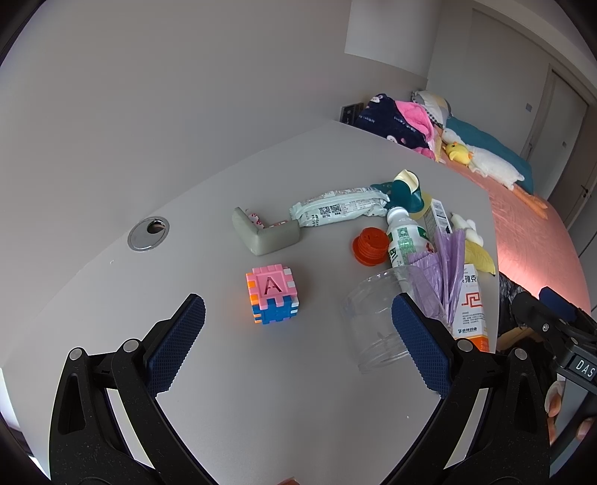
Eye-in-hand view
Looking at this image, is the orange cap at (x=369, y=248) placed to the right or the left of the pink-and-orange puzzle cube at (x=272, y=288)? right
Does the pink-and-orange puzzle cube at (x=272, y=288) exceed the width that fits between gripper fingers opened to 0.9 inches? yep
